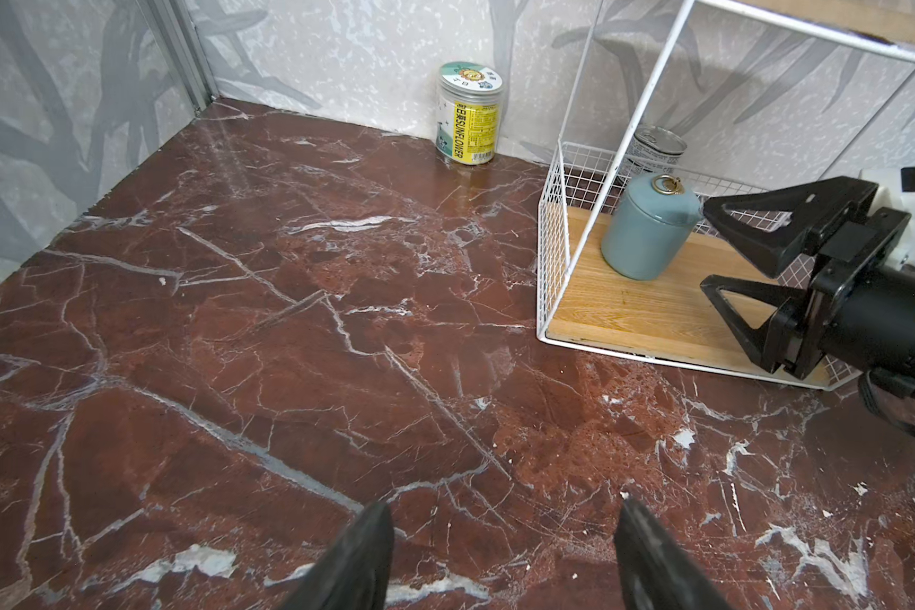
Pick the item nearer the photo's right edge: the small blue canister near [656, 217] or the white jar near [472, 89]?
the small blue canister
Viewing this photo on a small screen that starts at the top and scrolls down, which of the white jar near [472, 89] or the small blue canister near [656, 217] comes into view first?
the white jar
Assuming the lens faces south, is the white jar near [472, 89] east or west of the small blue canister near [656, 217]?
east
